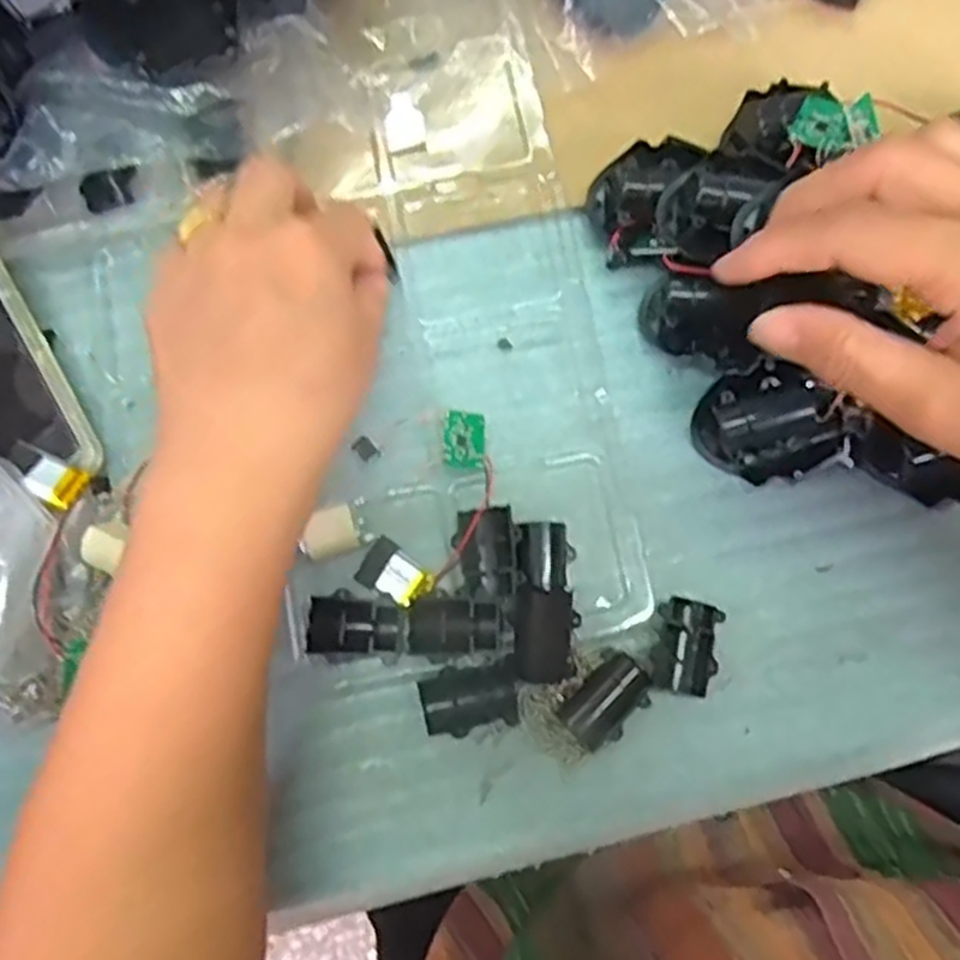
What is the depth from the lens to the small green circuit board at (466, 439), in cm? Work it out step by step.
Opposite edges: (463, 411), (463, 469)
Physical size across the line of sight ≈ 2.5 cm
Size in pixels = 469 - 411 = 58 px
Focal length ≈ 860 px
Depth = focal length * physical size / size in pixels = 860 * 2.5 / 58 = 37.1 cm
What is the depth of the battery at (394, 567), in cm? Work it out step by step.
Opposite edges: (365, 554), (429, 592)
Physical size across the line of sight ≈ 3.0 cm
Size in pixels = sqrt((429 - 365)^2 + (592 - 554)^2) = 74 px
Depth = focal length * physical size / size in pixels = 860 * 3.0 / 74 = 34.9 cm
